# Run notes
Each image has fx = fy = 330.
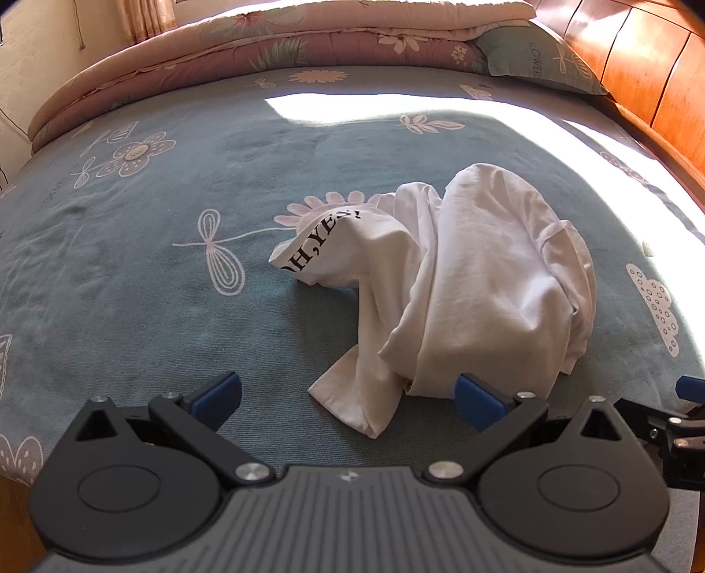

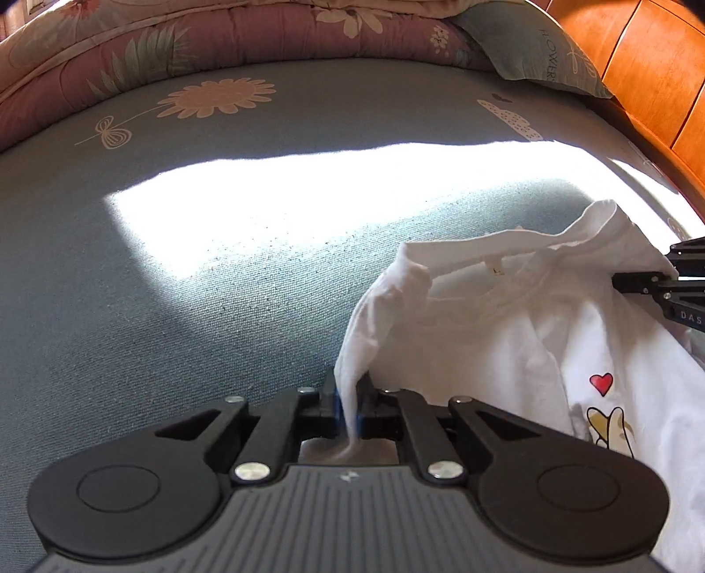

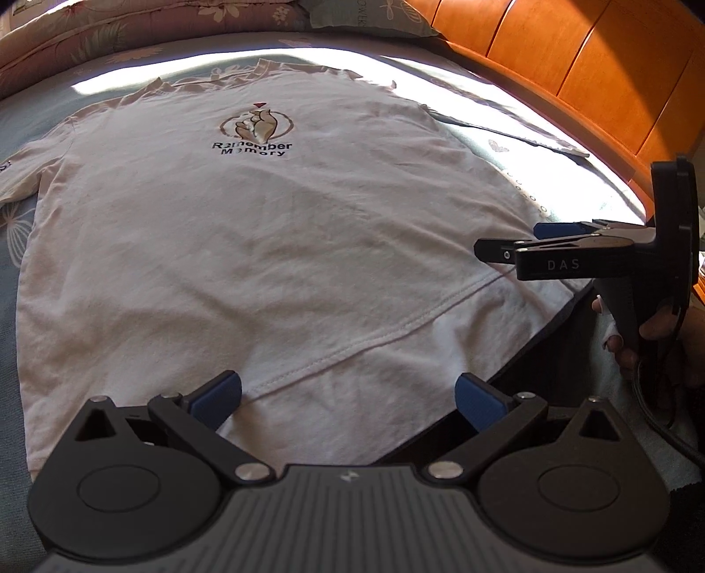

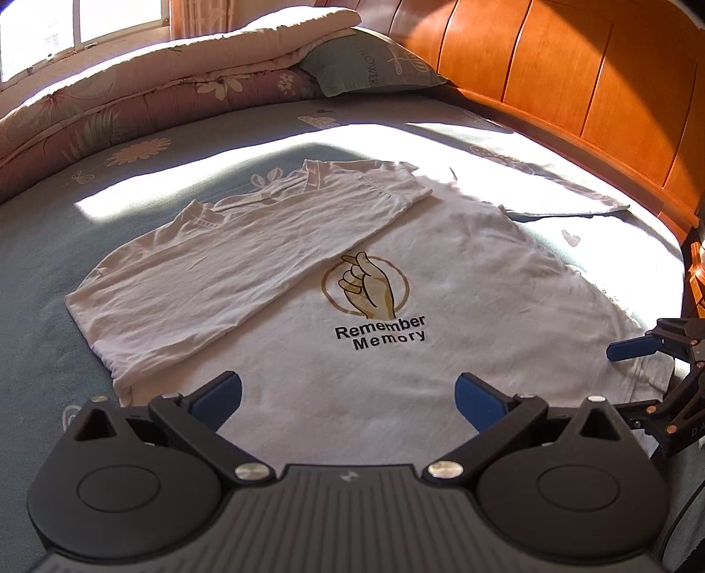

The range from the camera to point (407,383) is 8.8 inches.
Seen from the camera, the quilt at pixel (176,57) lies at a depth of 21.9 inches.
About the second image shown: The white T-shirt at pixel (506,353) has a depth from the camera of 6.2 inches.
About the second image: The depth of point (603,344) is 5.9 inches.
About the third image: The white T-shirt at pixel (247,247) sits 7.8 inches from the camera.
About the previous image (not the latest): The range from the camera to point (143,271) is 6.7 inches.
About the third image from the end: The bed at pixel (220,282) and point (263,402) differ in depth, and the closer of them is point (263,402).
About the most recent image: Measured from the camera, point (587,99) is 21.7 inches away.
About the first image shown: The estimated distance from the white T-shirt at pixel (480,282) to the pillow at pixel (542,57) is 37.1 inches.
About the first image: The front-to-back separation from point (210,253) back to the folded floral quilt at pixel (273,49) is 16.0 inches.
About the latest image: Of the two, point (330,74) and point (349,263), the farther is point (330,74).
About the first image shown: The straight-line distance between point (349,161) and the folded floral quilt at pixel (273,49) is 25.2 inches.
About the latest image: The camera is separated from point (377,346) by 9.6 inches.
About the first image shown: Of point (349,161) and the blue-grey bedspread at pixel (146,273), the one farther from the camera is point (349,161).
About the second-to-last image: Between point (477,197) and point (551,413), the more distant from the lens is point (477,197).
